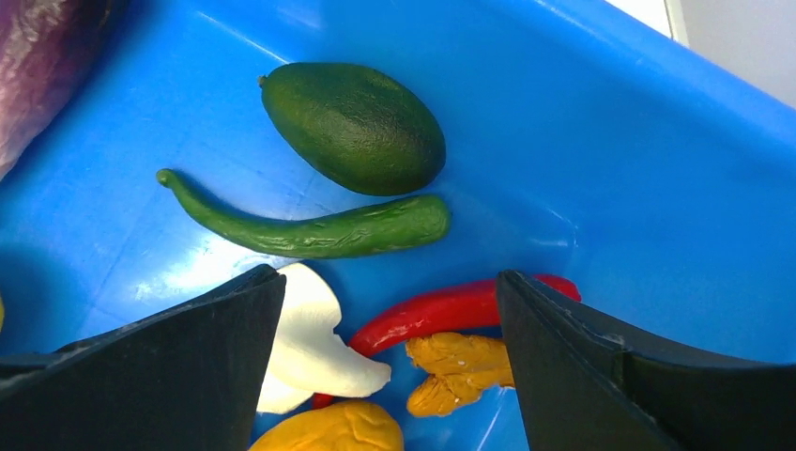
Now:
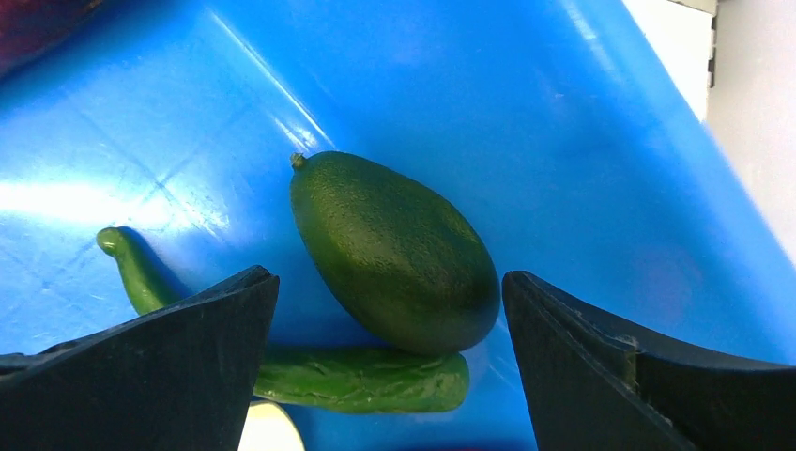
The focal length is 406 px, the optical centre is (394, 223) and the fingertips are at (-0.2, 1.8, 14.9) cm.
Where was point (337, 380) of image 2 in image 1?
[334, 228]
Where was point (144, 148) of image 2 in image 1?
[179, 118]
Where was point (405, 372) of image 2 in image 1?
[388, 214]
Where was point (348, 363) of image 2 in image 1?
[341, 217]
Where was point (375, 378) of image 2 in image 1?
[364, 222]
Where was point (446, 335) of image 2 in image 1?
[410, 177]
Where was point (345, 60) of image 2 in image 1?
out of view
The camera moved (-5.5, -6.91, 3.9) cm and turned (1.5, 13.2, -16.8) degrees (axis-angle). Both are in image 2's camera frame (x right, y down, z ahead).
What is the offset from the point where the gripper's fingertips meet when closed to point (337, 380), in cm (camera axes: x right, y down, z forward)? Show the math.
Match in image 1: (334, 228)
Lens distortion: small
Corrected for the turn = (334, 228) rotated by (-1.5, -13.2, 16.8) degrees = (234, 206)
Parallax in y = 206 - 380 = -174 px
Pixels from centre = 206 - 223 = -17 px
Depth = (focal length * move down - pixels from centre * move ahead) / parallax = (406 * (-6.91) - (-17) * 3.9) / (-174) = (-2805.46 - (-66.3)) / (-174) = -2739.16 / (-174) = 15.7 cm
Right of the camera = (x - centre x) * depth / focal length = (337 - 394) * 15.7 / 406 = -2.2 cm
Down from the camera = (y - centre y) * depth / focal length = (380 - 223) * 15.7 / 406 = 6.1 cm
From the fingertips = (right, down, depth) - fingertips = (-2.2, 6.1, 15.7) - (-0.2, 1.8, 14.9) = (-2.0, 4.3, 0.8) cm
Would the fingertips close on that exact spot? no
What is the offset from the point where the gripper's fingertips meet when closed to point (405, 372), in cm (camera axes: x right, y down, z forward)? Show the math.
Match in image 1: (388, 214)
Lens distortion: small
Corrected for the turn = (388, 214) rotated by (-1.5, -13.2, 16.8) degrees = (295, 209)
Parallax in y = 209 - 372 = -163 px
Pixels from centre = 209 - 223 = -14 px
Depth = (focal length * move down - pixels from centre * move ahead) / parallax = (406 * (-6.91) - (-14) * 3.9) / (-163) = (-2805.46 - (-54.6)) / (-163) = -2750.86 / (-163) = 16.9 cm
Right of the camera = (x - centre x) * depth / focal length = (405 - 394) * 16.9 / 406 = 0.5 cm
Down from the camera = (y - centre y) * depth / focal length = (372 - 223) * 16.9 / 406 = 6.2 cm
From the fingertips = (right, down, depth) - fingertips = (0.5, 6.2, 16.9) - (-0.2, 1.8, 14.9) = (0.7, 4.4, 2.0) cm
Would the fingertips close on that exact spot? no
